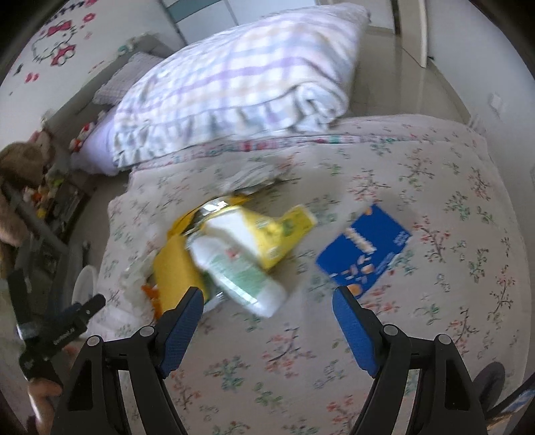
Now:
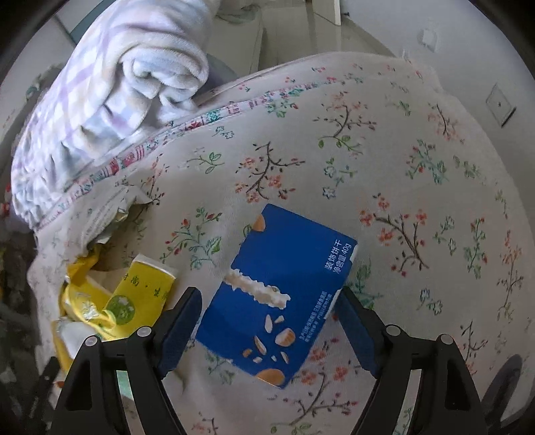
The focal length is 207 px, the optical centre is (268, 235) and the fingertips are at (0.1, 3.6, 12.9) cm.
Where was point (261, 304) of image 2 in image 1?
[359, 249]
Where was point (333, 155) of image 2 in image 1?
[406, 188]
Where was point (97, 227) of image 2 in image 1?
[246, 182]
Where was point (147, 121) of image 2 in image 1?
[291, 126]
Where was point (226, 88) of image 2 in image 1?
[345, 122]
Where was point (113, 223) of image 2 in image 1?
[261, 184]
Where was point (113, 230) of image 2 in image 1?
[258, 188]
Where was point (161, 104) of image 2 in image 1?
[306, 119]
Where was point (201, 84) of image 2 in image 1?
[336, 117]
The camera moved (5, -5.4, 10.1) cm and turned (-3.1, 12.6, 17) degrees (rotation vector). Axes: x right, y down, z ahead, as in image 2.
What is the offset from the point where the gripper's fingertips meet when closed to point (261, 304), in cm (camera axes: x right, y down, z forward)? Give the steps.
Same point in image 1: (359, 249)
Lens distortion: small
Without the rotation = (359, 249) rotated by (3.1, -12.6, -17) degrees = (308, 218)
Disparity in y = 218 - 304 = -86 px
Pixels from centre = 218 - 235 = -17 px
Depth = (focal length · move down - pixels from centre · move ahead) / disparity = (207 · (-5.4) - (-17) · 10.1) / (-86) = (-1117.8 - (-171.7)) / (-86) = -946.1 / (-86) = 11.0 cm
Right of the camera = (x - centre x) · depth / focal length = (261 - 268) · 11.0 / 207 = -0.4 cm
Down from the camera = (y - centre y) · depth / focal length = (304 - 235) · 11.0 / 207 = 3.7 cm
Offset = (right, down, depth) - fingertips = (-0.4, 3.7, 11.0) - (0.1, 3.6, 12.9) = (-0.5, 0.1, -1.9) cm
Between the fingers? yes
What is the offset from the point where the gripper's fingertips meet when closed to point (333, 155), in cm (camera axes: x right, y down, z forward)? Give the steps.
Same point in image 1: (406, 188)
Lens distortion: too large to triangulate
Depth ≈ 14.5 cm
Right of the camera ≈ 5.0 cm
Down from the camera ≈ -6.2 cm
Offset = (right, down, depth) - fingertips = (5.0, -6.2, 14.5) - (0.1, 3.6, 12.9) = (4.9, -9.8, 1.6) cm
Between the fingers? no
